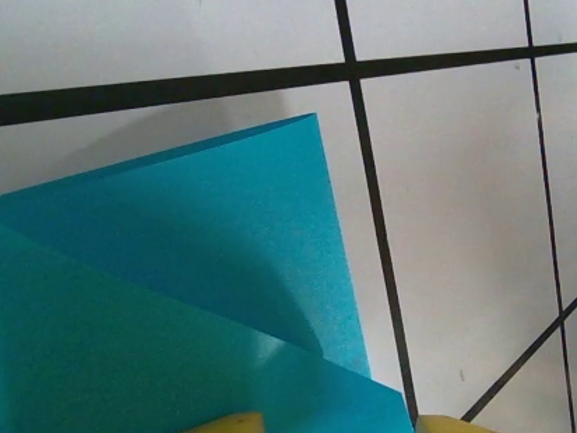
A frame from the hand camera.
### what is distance of pixel [486, 242] to the camera
Report lengths in millimeters. No need to be exact. Just the number.
165

### What's the depth to pixel [553, 131]? Report lengths in millimeters. No need to be exact. Just the number.
203

### Work out whether pixel [282, 53] or pixel [39, 69] is the more distant one.
pixel [282, 53]

### So how far away from us is pixel [122, 152] in this picture? Report lengths in millimeters. No need to be exact. Just the number.
87

### Please compute the straight-line distance between pixel [39, 69] and pixel [122, 152]. Report lengths in millimeters. No need to be exact. Just the number.
16

